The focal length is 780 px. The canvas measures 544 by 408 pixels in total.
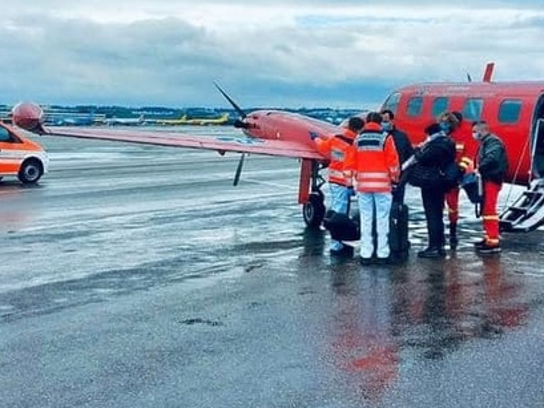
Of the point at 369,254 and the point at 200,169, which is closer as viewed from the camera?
the point at 369,254

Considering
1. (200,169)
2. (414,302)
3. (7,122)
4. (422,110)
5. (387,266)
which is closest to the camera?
(414,302)

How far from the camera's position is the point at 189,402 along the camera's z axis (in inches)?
221

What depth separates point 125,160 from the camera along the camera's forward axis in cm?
3773

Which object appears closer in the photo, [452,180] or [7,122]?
[452,180]

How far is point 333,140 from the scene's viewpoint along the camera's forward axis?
11.5 m

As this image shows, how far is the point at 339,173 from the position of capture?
37.7 ft

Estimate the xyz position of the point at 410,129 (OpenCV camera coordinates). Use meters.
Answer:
(2.98, -1.60, 16.57)

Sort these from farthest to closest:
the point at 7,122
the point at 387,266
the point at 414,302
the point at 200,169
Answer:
1. the point at 200,169
2. the point at 7,122
3. the point at 387,266
4. the point at 414,302

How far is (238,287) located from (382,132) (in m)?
3.07

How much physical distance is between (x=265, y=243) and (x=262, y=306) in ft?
13.9

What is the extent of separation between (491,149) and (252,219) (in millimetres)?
5846

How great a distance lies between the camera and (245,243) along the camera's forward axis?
41.2ft

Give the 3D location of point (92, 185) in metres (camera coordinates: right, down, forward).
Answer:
(-5.24, -0.58, 23.39)

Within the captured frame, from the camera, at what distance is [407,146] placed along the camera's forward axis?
1169 centimetres

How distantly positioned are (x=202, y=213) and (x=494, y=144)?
730 centimetres

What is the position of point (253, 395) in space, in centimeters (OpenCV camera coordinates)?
(-12, 134, 572)

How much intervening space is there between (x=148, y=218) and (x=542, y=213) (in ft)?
26.0

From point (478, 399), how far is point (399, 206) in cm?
608

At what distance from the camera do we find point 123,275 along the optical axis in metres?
10.0

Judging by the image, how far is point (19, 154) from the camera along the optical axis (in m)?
23.0

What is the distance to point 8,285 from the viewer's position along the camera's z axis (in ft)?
31.3

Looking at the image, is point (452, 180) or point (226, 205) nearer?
point (452, 180)
